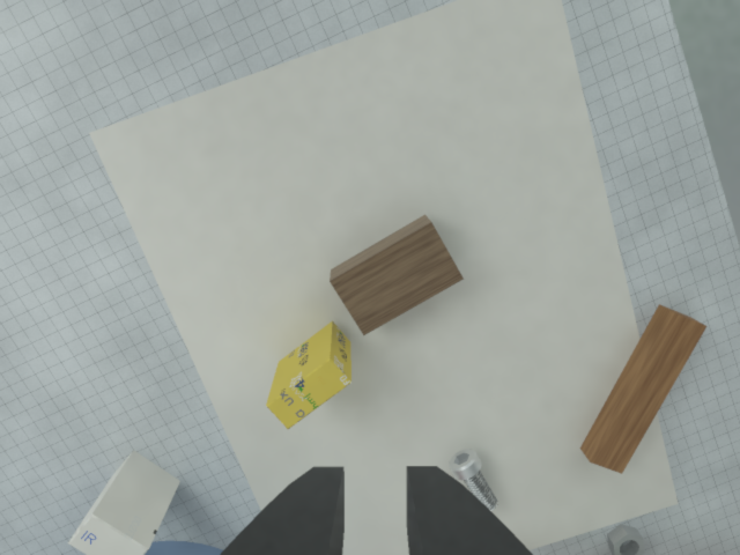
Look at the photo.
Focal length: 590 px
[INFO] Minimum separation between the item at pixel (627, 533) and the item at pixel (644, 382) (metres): 0.05
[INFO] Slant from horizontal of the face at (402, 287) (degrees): 0
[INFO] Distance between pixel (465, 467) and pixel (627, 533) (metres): 0.12
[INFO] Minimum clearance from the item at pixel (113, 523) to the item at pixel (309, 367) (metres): 0.10
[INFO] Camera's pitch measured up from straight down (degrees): 15
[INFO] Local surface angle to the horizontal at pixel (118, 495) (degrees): 90
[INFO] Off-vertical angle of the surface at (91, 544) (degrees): 90
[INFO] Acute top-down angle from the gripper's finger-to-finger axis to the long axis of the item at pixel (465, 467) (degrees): 61
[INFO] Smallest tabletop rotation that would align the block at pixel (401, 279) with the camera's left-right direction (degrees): 30
